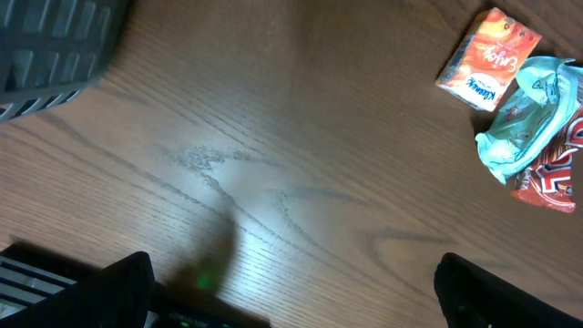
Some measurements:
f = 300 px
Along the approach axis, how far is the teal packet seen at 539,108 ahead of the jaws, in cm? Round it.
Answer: ~19 cm.
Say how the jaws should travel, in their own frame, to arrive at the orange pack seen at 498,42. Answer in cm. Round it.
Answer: Right: 18 cm, up: 6 cm, forward: 20 cm.
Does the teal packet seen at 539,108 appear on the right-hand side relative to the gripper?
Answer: Yes.
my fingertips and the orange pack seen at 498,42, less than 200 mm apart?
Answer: No.
